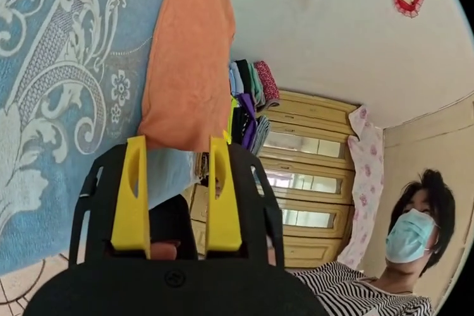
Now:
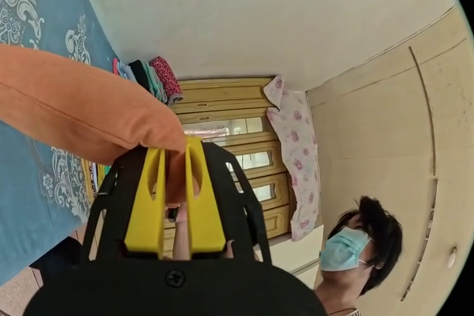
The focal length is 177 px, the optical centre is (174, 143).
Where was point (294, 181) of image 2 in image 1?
[355, 215]
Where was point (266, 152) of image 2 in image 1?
[336, 179]
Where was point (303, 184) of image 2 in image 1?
[362, 221]
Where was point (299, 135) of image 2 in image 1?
[371, 171]
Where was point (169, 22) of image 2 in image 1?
[281, 31]
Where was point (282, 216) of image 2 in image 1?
[332, 248]
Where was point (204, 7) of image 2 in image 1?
[315, 24]
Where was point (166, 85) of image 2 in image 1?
[266, 89]
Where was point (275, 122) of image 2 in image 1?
[353, 152]
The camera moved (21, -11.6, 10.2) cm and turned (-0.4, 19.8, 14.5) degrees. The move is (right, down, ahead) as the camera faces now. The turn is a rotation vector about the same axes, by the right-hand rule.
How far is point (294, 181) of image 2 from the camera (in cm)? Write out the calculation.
Match in image 1: (355, 215)
Lens distortion: too large to triangulate
Depth by eye ≈ 175.9 cm
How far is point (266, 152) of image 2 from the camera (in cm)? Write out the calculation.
Match in image 1: (336, 179)
Lens distortion: too large to triangulate
Depth by eye ≈ 201.6 cm
